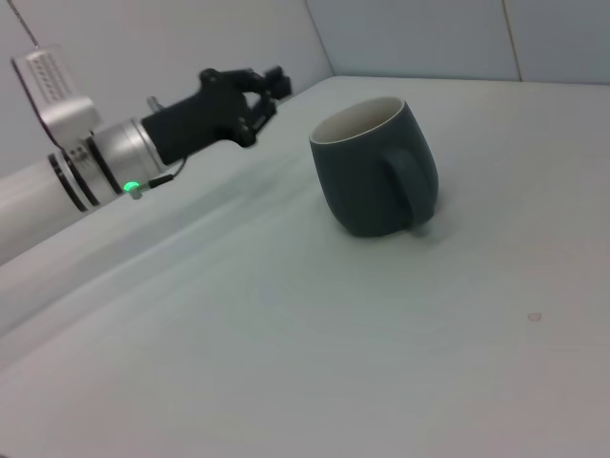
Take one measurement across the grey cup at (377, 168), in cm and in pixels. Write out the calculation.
Real size: about 8.8 cm
Edges: (322, 187), (429, 151)
Apparent size = sqrt((429 - 322)^2 + (187 - 151)^2) = 113 px
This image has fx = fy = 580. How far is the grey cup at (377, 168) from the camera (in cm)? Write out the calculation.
Depth = focal length * real size / apparent size = 580 * 8.8 / 113 = 45.2 cm
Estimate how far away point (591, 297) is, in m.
0.325
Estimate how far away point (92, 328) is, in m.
0.522
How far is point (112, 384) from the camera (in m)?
0.434
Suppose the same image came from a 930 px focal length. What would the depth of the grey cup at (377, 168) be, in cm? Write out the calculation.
Depth = focal length * real size / apparent size = 930 * 8.8 / 113 = 72.4 cm
